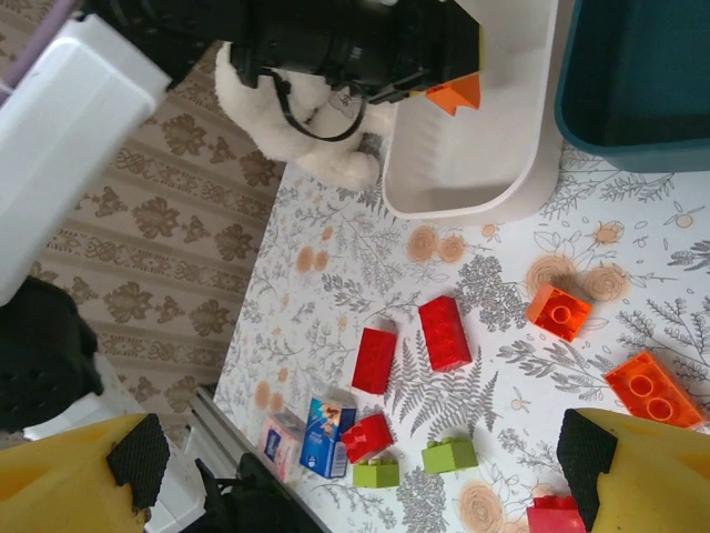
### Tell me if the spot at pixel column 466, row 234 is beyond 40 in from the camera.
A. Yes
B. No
B.

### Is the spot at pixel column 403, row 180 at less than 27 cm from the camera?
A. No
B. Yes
A.

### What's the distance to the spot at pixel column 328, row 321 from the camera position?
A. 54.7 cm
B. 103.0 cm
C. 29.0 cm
A.

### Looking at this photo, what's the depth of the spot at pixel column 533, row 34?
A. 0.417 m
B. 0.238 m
A.

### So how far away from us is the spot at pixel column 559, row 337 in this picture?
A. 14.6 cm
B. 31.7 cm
B.

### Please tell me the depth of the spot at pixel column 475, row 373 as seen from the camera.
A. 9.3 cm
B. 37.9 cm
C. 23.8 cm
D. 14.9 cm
B.

